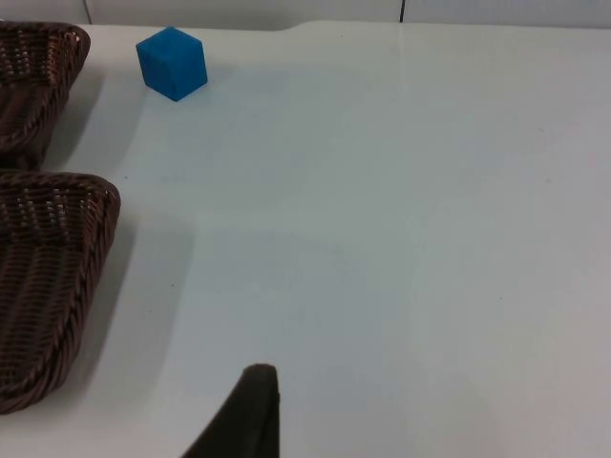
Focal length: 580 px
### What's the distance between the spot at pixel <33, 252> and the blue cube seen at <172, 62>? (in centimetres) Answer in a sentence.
The distance from the spot at pixel <33, 252> to the blue cube seen at <172, 62> is 24.0 cm.

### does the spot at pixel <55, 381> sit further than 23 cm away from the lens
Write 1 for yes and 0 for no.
1

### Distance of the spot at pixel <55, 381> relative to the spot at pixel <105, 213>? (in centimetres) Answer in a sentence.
The straight-line distance between the spot at pixel <105, 213> and the spot at pixel <55, 381> is 12.8 cm.

